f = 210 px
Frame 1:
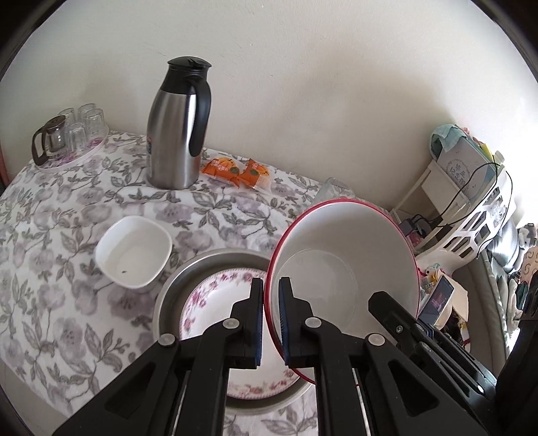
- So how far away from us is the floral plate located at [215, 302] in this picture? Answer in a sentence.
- It's about 10.5 in away.
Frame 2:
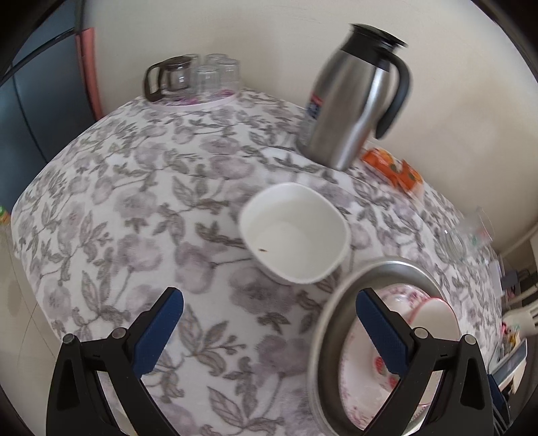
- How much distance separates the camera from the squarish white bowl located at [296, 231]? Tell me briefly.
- Estimated at 10.7 in.
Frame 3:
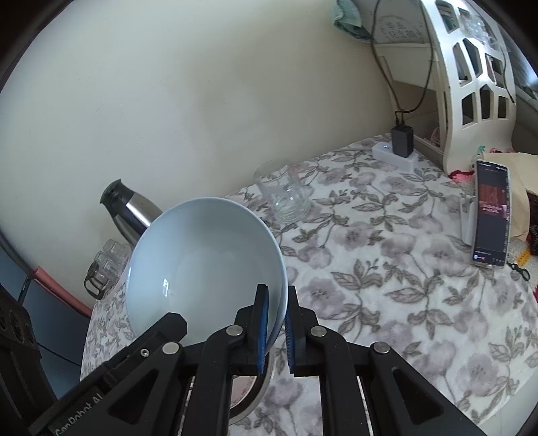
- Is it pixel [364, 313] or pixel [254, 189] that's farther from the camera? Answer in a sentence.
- Pixel [254, 189] sits farther back.
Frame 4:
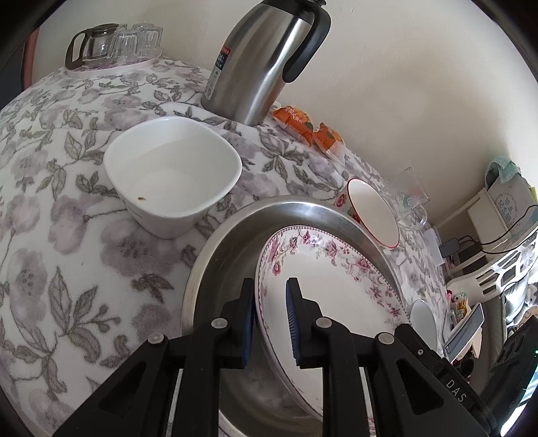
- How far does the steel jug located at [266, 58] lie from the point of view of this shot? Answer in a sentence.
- It's about 8.5 in away.
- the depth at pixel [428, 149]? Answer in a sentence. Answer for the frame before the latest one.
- I'd estimate 15.0 in.
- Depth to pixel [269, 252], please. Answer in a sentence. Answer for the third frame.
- Pixel [269, 252] sits about 4.7 in away.
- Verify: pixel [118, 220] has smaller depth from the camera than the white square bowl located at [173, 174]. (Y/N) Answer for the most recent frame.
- Y.
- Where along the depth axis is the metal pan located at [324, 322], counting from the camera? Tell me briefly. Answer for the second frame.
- About 6.4 in.
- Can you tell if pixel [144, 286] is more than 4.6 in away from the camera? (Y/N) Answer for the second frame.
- Y.
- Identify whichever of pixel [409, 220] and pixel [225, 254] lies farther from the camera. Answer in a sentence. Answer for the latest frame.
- Pixel [409, 220] is farther.
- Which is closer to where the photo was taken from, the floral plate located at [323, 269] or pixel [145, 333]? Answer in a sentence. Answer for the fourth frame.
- Pixel [145, 333] is closer to the camera.
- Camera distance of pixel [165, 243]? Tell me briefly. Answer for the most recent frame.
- Roughly 6.7 in from the viewpoint.
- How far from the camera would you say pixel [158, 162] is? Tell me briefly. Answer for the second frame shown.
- Estimated at 11.6 in.
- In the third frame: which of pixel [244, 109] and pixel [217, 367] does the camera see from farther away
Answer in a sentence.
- I think pixel [244, 109].
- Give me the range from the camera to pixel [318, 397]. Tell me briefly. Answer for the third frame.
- 8.0 in or so.
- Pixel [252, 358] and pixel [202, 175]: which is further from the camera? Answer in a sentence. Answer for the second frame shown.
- It would be pixel [202, 175].
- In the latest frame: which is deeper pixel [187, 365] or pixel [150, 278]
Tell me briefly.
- Pixel [150, 278], I'd say.
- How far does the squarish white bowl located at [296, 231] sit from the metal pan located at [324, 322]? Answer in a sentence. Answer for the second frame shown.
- The distance is about 5.4 in.
